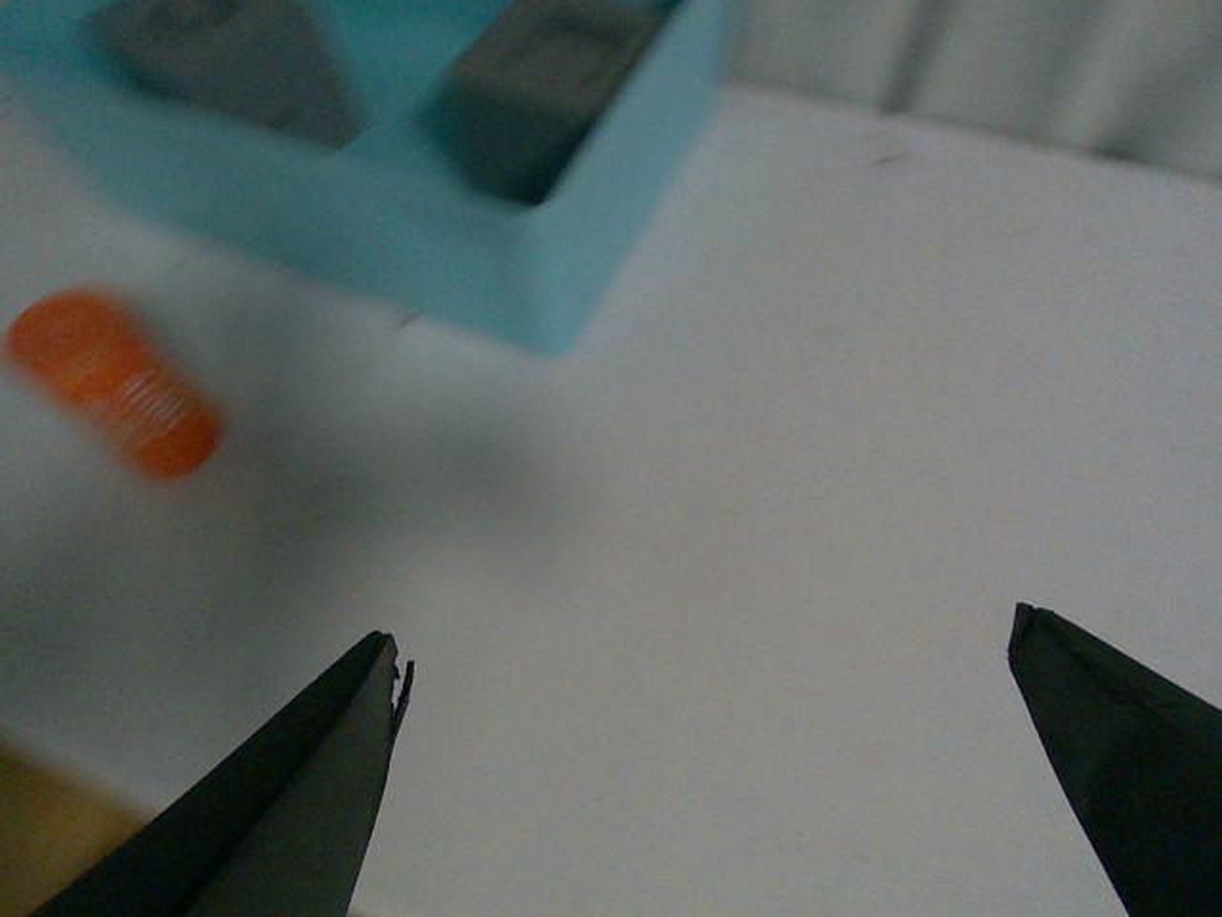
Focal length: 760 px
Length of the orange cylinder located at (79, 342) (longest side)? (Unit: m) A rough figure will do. 0.10 m
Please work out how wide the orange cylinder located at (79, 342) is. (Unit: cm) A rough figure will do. 4 cm
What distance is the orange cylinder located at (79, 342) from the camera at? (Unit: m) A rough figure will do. 0.30 m
